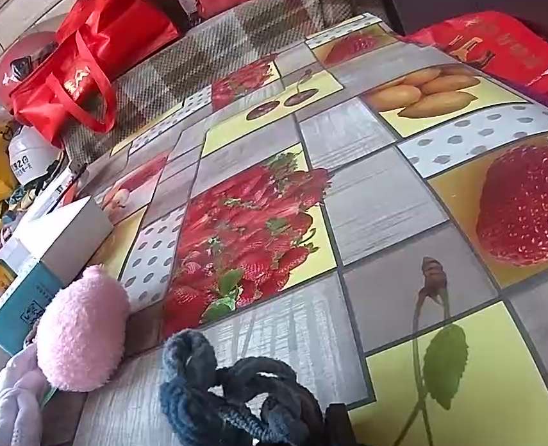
> Guess how far the spot at <54, 162> is from the lens. Reply in plain English.
It's roughly 94.3 cm from the lens.
> Which is further into the scene, the spot at <227, 340> or the spot at <366, 11>? Reply in plain English.
I think the spot at <366, 11>.
> How far back from the lens is the spot at <389, 354>? Reply in plain English.
The spot at <389, 354> sits about 12.9 cm away.
> Could you estimate how far the spot at <34, 140> is from the camera? Reply in plain English.
91.3 cm.
> Compute the norm of the vector from the spot at <389, 354> to the spot at <34, 140>. Reply in plain English.
Roughly 107.6 cm in a straight line.
> If you stretched a string from the spot at <366, 11> straight to the spot at <227, 340>, how long would it be? Reply in plain English.
It comes to 70.1 cm.
> Looking at this photo, what's the depth of the spot at <336, 168>? Reply in plain English.
Around 24.7 cm.
